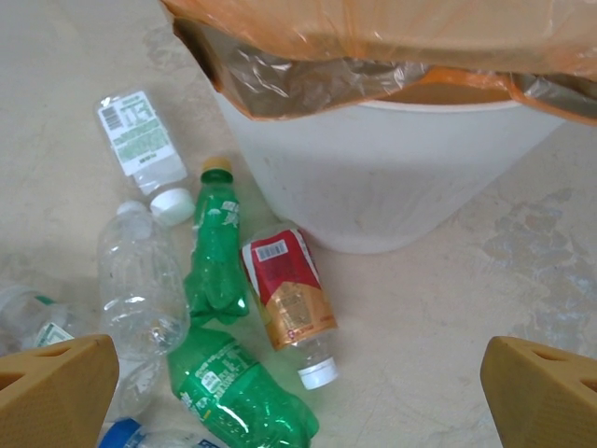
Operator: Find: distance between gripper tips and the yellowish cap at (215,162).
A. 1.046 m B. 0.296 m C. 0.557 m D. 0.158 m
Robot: B
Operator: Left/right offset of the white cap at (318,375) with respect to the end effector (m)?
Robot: 0.015 m right
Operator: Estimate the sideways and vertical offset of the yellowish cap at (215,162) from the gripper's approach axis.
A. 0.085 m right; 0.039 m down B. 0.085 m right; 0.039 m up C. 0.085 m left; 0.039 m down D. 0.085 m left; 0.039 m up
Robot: C
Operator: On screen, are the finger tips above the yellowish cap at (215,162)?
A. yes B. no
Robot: B
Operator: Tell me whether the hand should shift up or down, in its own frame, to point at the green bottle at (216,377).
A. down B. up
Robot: A
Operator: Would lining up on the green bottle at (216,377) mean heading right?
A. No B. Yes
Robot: A
